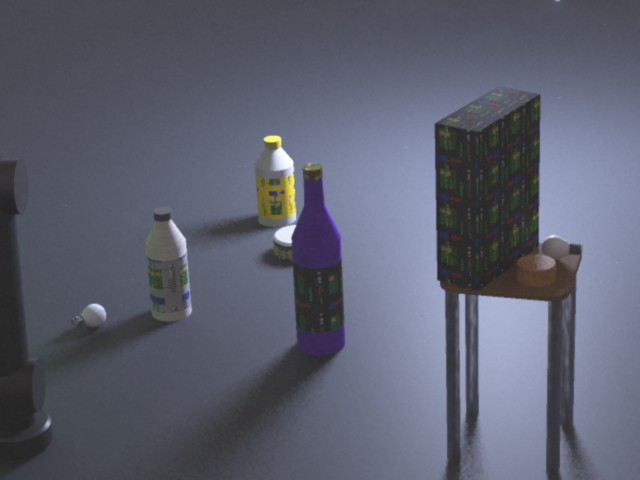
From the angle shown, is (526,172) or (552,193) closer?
(526,172)

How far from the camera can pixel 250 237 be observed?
3.023 meters

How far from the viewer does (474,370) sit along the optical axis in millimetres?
2392

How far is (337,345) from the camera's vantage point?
2613 mm

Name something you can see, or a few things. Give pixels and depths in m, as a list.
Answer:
- bulb (90, 317): 2.707 m
- box (487, 186): 2.136 m

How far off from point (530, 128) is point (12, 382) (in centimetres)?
79.4

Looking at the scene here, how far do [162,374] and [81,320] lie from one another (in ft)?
0.676

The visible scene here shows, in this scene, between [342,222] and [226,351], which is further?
[342,222]

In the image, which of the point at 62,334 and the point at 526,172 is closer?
the point at 526,172

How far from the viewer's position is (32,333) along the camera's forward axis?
271.9 cm

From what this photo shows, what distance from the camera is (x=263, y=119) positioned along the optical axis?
3570 millimetres

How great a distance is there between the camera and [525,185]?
222.1 centimetres

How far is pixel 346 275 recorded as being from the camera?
286.3 centimetres

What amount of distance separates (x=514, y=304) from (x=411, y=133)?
79.9cm

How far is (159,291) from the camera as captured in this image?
2717 millimetres

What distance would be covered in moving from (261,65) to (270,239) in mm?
972

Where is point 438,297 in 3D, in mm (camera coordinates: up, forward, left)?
(-95, 2773, -195)

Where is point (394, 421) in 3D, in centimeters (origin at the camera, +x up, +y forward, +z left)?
(-26.1, 242.0, -10.7)
